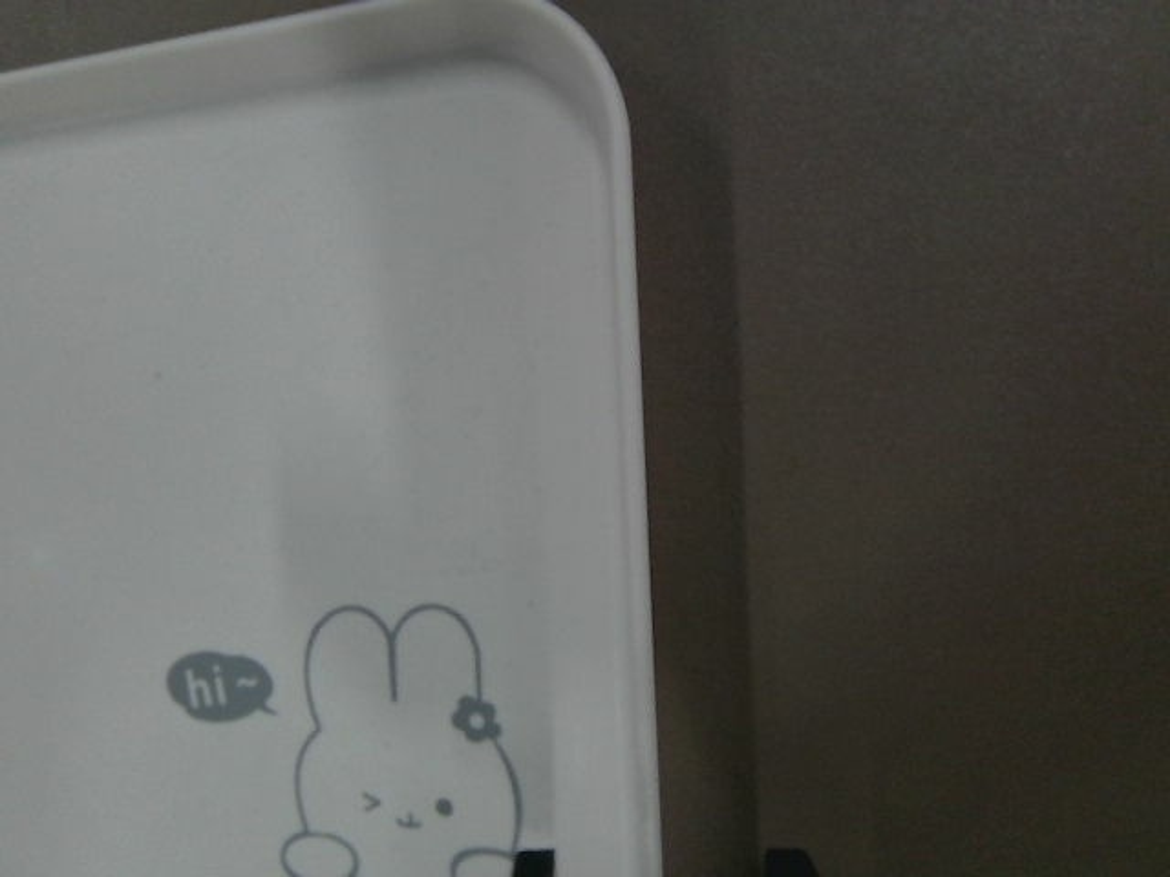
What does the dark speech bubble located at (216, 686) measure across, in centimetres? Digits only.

1.5

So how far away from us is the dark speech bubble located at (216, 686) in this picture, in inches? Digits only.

7.5

